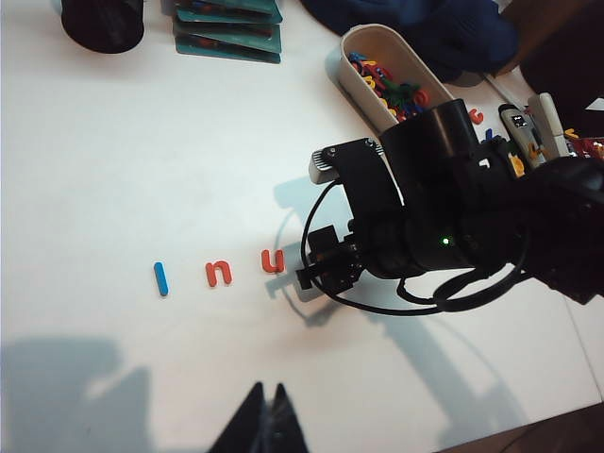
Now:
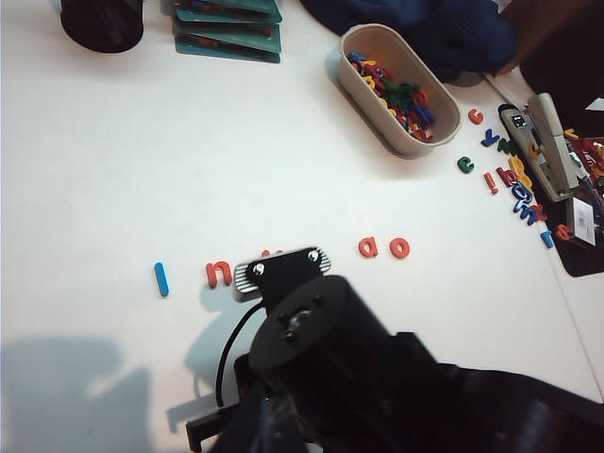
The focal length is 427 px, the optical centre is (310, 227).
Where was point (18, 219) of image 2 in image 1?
[18, 219]
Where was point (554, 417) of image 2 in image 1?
on the gripper
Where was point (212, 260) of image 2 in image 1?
[212, 259]
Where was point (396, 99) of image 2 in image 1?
[397, 99]
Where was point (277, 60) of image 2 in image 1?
[278, 61]
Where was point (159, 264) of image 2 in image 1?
[159, 264]
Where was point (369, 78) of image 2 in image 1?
[369, 78]
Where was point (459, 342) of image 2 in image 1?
[459, 342]
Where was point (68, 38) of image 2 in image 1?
[68, 38]
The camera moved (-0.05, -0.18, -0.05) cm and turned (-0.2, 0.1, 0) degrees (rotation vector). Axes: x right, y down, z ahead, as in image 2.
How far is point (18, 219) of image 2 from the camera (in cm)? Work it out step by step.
Match in image 1: (18, 219)
Lens distortion: small
Without the rotation = (18, 219) rotated by (0.2, -0.1, 0) degrees = (17, 217)
Disparity in y = 217 - 219 = -2 px, too small to triangulate
Estimated depth ~ 37.8 cm
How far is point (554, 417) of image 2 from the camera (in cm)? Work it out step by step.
Match in image 1: it moves with the camera, so can't triangulate
Estimated depth ~ 16.1 cm
